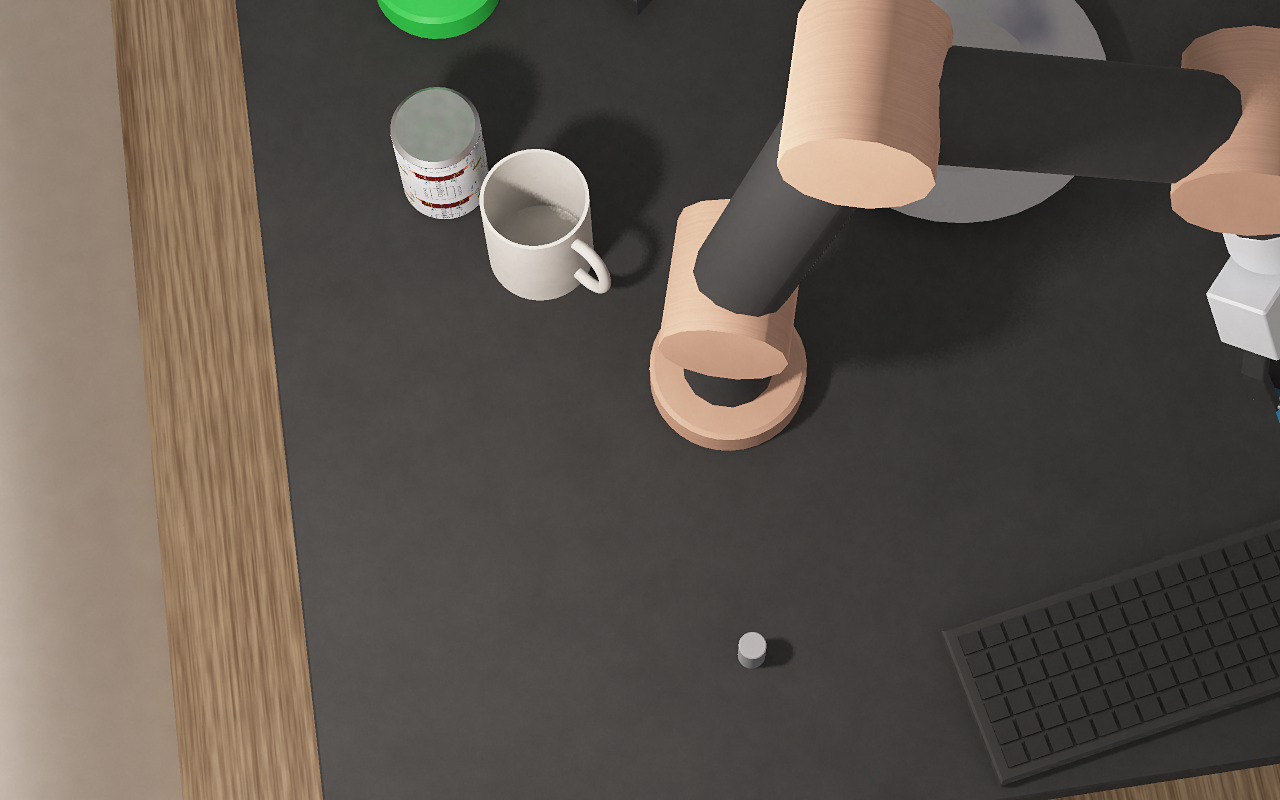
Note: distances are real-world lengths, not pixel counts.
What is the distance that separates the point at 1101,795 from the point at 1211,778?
127 millimetres

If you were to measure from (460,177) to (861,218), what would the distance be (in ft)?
1.130

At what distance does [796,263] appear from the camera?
172.7 cm

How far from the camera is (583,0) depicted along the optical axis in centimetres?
219.0

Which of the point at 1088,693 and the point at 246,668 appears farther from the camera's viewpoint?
the point at 246,668

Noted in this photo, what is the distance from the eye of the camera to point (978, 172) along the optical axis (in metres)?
2.123

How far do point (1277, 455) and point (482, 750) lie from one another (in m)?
0.692

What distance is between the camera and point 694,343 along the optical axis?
185.3 centimetres

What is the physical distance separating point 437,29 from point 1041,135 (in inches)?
29.51

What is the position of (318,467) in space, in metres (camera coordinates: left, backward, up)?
(0.265, -2.047, -0.056)

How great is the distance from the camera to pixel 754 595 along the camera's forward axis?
6.579 feet

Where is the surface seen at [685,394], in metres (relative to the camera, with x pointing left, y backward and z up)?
(-0.037, -2.027, 0.004)

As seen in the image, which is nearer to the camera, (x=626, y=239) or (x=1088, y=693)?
(x=1088, y=693)

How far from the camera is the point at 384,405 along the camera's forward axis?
2.065m

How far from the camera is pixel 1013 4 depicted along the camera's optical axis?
2.170 m

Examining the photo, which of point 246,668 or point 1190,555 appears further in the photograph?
point 246,668

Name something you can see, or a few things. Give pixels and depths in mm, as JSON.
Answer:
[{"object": "can", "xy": [439, 152], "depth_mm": 2021}, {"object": "cylinder", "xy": [752, 650], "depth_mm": 1956}]

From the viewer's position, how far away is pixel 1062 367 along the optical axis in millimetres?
2067
